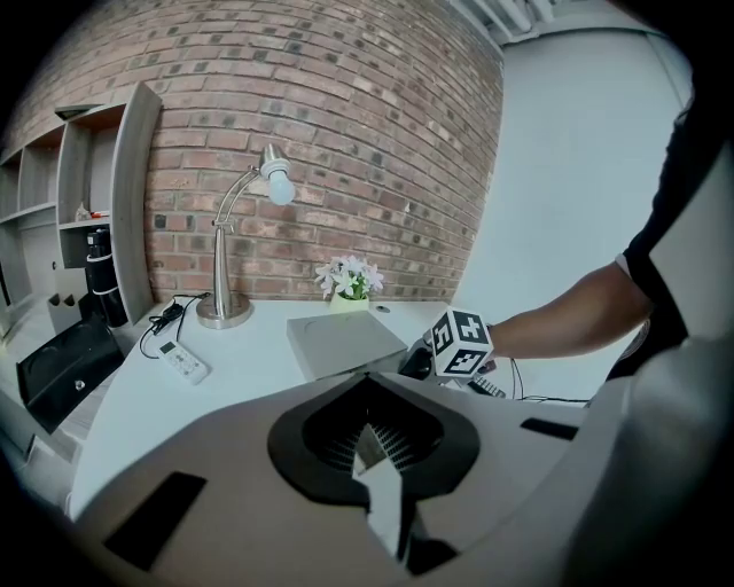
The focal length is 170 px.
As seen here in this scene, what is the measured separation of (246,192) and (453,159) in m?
0.800

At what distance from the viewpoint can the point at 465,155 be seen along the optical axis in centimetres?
60.9

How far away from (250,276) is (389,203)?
20.62 inches

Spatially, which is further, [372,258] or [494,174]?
[494,174]

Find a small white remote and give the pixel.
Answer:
(184,362)

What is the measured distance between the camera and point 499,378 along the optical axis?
0.419 metres

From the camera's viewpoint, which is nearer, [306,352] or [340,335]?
[306,352]

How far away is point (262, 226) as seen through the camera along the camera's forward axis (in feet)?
1.438

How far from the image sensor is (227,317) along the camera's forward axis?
1.207ft

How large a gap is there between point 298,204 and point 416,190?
0.436 metres

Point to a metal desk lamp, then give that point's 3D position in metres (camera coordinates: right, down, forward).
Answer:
[220,266], at (-0.347, -0.060, 0.350)

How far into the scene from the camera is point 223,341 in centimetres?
32.4

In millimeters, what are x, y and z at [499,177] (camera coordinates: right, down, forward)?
(740, -624, 703)

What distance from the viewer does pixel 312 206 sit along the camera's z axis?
477 millimetres

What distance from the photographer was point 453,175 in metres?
0.634

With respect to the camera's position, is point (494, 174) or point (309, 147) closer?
point (309, 147)

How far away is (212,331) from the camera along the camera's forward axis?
0.334 m

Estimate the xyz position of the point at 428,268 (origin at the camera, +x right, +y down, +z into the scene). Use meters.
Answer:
(0.307, -0.106, 0.796)
